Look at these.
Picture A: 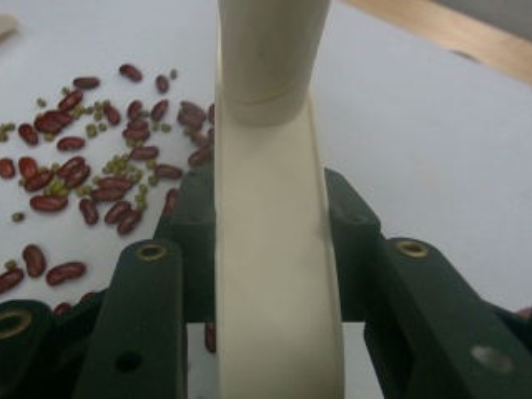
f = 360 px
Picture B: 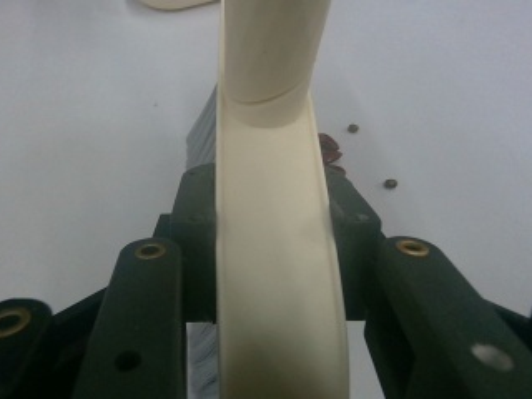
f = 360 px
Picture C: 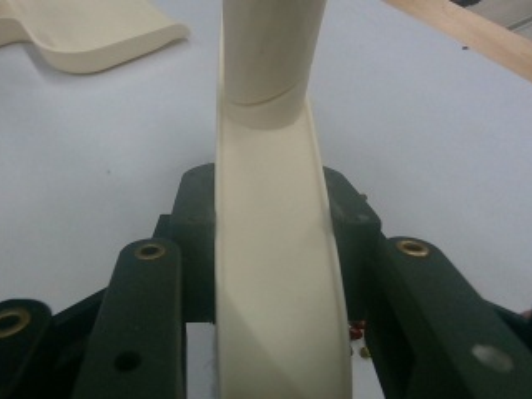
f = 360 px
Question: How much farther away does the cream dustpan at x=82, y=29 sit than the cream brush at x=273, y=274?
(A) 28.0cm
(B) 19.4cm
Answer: B

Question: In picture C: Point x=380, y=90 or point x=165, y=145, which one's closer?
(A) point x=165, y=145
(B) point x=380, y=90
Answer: A

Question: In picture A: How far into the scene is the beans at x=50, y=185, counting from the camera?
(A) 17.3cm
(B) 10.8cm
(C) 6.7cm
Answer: A

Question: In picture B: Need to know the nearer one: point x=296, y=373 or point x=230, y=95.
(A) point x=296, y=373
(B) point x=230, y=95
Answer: A

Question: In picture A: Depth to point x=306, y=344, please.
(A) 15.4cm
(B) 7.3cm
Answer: B

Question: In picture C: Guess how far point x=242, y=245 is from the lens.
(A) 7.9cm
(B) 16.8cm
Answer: A

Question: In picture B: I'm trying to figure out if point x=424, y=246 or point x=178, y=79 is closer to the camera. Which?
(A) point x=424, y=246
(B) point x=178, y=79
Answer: A

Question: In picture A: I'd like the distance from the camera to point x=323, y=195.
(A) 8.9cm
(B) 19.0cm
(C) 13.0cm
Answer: A

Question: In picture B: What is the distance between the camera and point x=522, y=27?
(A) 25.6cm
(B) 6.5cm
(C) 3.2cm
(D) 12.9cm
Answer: A

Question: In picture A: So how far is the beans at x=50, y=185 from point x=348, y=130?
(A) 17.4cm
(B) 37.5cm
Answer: A

